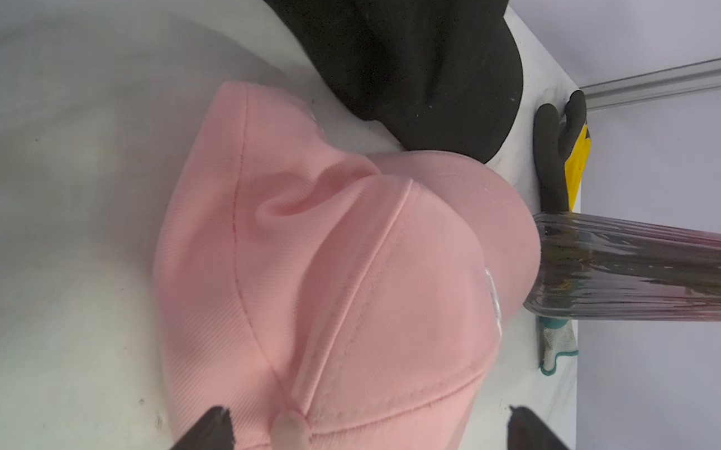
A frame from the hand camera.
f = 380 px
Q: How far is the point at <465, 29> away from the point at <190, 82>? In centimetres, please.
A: roughly 11.6 centimetres
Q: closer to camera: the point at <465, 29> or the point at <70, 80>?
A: the point at <70, 80>
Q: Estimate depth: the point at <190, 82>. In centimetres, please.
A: roughly 14.8 centimetres
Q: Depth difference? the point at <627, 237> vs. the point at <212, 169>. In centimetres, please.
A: roughly 19.8 centimetres
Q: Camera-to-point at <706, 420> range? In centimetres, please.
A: roughly 49.0 centimetres
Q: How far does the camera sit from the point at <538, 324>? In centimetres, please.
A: roughly 43.2 centimetres
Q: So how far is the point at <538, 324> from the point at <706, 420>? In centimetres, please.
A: roughly 29.8 centimetres
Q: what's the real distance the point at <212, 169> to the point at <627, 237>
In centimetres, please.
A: roughly 34.5 centimetres
